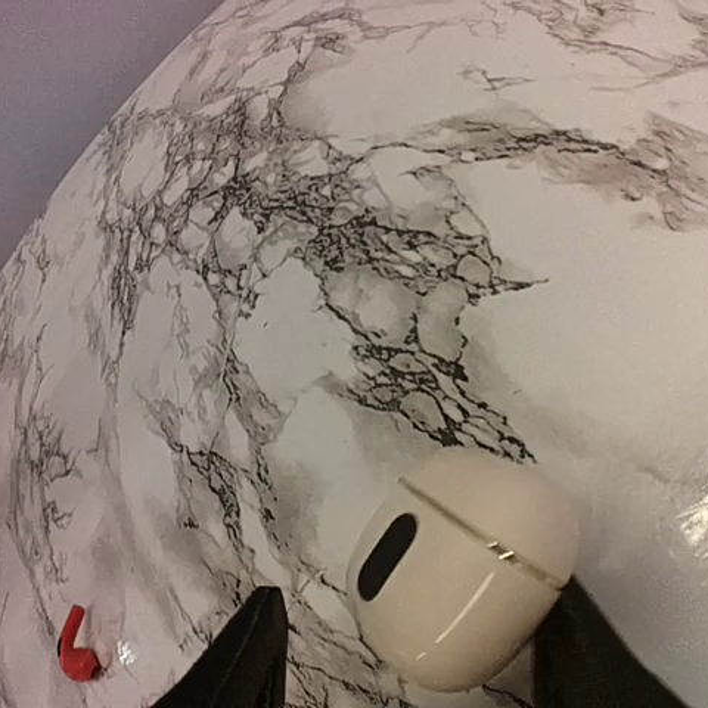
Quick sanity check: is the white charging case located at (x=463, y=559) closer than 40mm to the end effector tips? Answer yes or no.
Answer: Yes.
